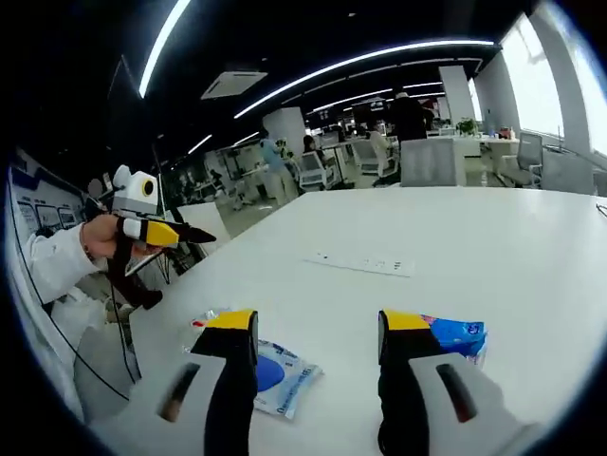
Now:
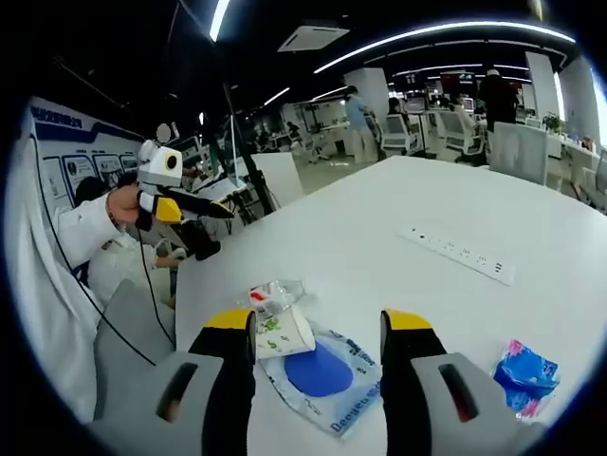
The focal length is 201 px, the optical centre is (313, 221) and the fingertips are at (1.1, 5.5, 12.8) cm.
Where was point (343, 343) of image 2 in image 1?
[270, 347]
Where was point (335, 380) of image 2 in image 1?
[271, 376]
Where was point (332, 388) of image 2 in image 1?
[271, 382]
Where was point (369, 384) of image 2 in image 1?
[297, 373]
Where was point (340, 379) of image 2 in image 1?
[275, 374]
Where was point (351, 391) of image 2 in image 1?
[285, 382]
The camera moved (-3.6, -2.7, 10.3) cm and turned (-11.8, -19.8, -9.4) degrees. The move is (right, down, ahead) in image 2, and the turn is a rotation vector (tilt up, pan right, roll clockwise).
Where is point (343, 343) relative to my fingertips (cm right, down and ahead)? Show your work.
Match in image 1: (270, 347)
Lens distortion: noticeable, but triangulation still works here
Corrected for the turn = (270, 347) rotated by (11.8, 19.8, 9.4) degrees = (326, 291)
Disparity in y = 291 - 343 = -52 px
Pixels from centre = 291 - 221 = 70 px
Depth = (focal length · move down - pixels from centre · move ahead) / disparity = (201 · (-2.7) - 70 · 10.3) / (-52) = (-542.7 - 721) / (-52) = -1263.7 / (-52) = 24.3 cm
Right of the camera ≈ 4.2 cm
Down from the camera ≈ 17.2 cm
From the fingertips = (right, down, depth) - fingertips = (4.2, 17.2, 24.3) - (1.1, 5.5, 12.8) = (3.1, 11.7, 11.5) cm
Between the fingers? no
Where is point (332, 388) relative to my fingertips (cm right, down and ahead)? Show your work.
Match in image 1: (271, 382)
Lens distortion: too large to triangulate
Depth by eye ≈ 18.9 cm
Right of the camera ≈ 2.4 cm
Down from the camera ≈ 21.3 cm
From the fingertips = (right, down, depth) - fingertips = (2.4, 21.3, 18.9) - (1.1, 5.5, 12.8) = (1.3, 15.8, 6.1) cm
Between the fingers? no
